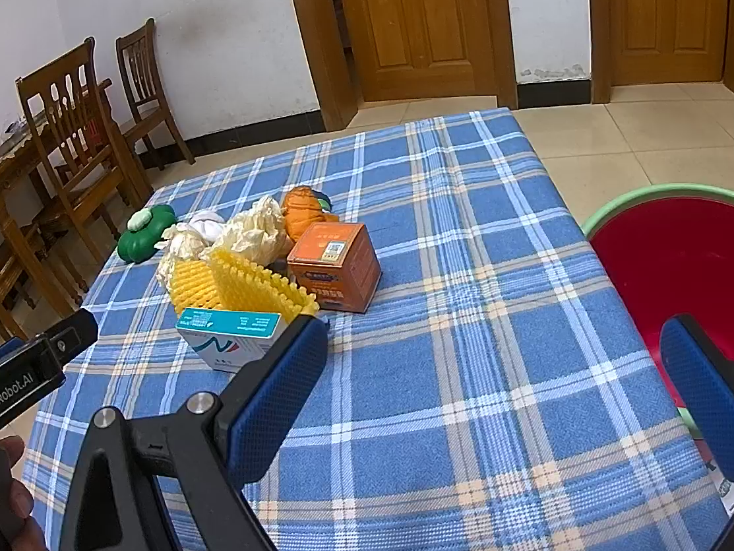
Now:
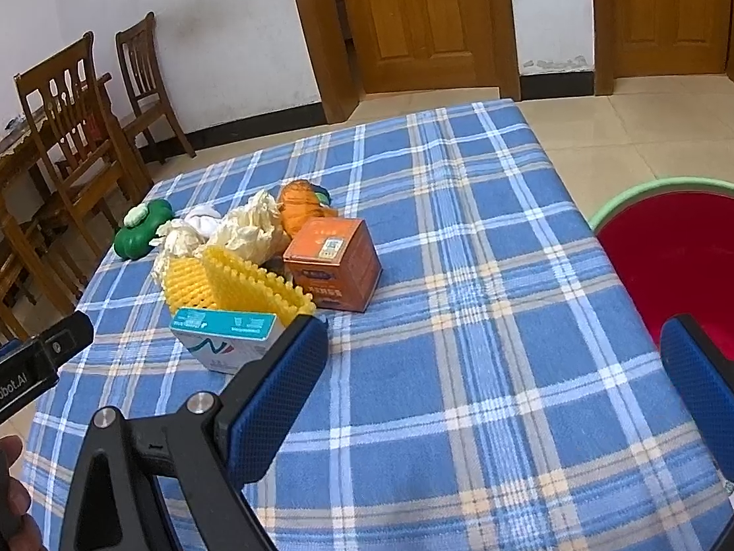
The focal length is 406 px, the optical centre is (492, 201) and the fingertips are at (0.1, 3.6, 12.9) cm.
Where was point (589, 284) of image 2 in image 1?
[581, 286]
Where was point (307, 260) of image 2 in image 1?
[310, 262]
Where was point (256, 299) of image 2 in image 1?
[261, 299]
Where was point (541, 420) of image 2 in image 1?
[534, 414]
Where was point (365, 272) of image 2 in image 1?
[366, 275]
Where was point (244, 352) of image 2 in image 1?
[249, 350]
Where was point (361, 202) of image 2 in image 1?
[362, 208]
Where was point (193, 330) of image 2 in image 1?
[199, 329]
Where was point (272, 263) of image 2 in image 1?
[276, 265]
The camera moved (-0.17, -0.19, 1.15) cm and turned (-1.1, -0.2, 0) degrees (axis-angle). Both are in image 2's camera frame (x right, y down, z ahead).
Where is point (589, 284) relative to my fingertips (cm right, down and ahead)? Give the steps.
In image 1: (581, 286)
Lens distortion: small
Corrected for the turn = (581, 286) rotated by (1.1, 0.2, 0) degrees = (582, 278)
Parallax in x = 582 - 589 = -7 px, too small to triangulate
Estimated depth ≈ 25.5 cm
Right of the camera ≈ 6.4 cm
Down from the camera ≈ 5.4 cm
From the fingertips = (right, down, depth) - fingertips = (6.4, 5.4, 25.5) - (0.1, 3.6, 12.9) = (6.3, 1.8, 12.6) cm
Between the fingers? no
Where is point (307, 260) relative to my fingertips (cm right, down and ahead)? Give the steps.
In image 1: (310, 262)
Lens distortion: too large to triangulate
Estimated depth ≈ 23.2 cm
Right of the camera ≈ -11.5 cm
Down from the camera ≈ 3.6 cm
From the fingertips = (right, down, depth) - fingertips = (-11.5, 3.6, 23.2) - (0.1, 3.6, 12.9) = (-11.6, 0.0, 10.3) cm
Between the fingers? no
